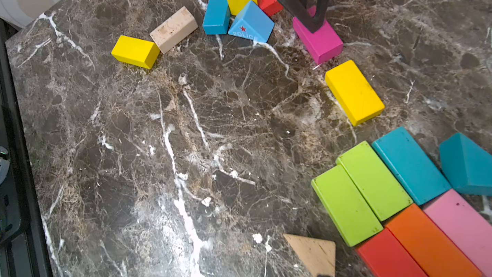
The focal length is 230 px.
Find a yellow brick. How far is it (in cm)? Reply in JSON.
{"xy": [136, 52], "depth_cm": 30.7}
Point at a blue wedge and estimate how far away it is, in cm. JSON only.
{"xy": [250, 23], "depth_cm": 27.0}
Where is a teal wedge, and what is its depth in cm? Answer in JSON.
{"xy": [478, 169], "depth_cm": 17.2}
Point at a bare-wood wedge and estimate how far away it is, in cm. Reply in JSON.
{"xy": [314, 252], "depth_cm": 18.0}
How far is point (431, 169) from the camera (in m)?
0.19
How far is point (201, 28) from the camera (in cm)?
31.3
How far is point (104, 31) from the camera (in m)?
0.36
